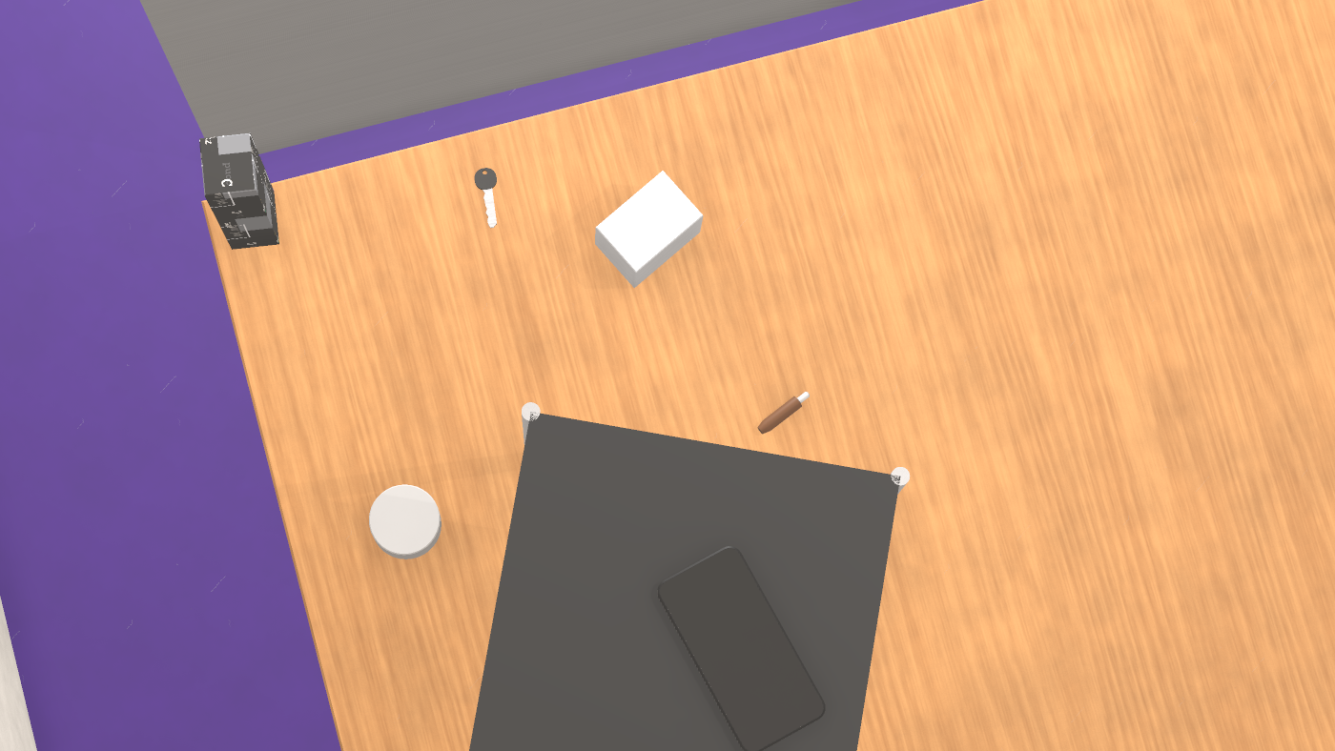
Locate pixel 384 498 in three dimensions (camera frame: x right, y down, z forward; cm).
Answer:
(-23.1, 10.1, 245.8)

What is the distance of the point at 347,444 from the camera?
249.8 centimetres

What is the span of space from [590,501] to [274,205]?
17.59 inches

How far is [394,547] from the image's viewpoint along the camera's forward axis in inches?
96.52

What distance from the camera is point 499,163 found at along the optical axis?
254.4 cm

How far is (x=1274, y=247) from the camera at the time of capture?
2554 millimetres

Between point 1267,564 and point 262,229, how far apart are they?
879 mm

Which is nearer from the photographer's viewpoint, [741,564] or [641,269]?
[741,564]

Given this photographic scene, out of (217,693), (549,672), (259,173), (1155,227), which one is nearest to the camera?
(549,672)

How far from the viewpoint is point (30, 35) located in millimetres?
3181

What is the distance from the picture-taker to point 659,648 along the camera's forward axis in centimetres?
223.2

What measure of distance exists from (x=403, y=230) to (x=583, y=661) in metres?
0.479

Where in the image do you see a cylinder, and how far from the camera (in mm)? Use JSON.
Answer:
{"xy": [405, 521], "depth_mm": 2456}

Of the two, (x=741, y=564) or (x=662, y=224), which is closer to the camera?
(x=741, y=564)

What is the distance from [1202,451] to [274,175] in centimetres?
111.1

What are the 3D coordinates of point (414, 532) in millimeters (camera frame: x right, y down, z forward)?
(-207, 128, 2454)

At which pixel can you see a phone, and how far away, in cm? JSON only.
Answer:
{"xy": [741, 650], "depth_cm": 222.6}

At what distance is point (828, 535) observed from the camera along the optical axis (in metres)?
2.251

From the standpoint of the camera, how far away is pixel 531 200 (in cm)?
253.9
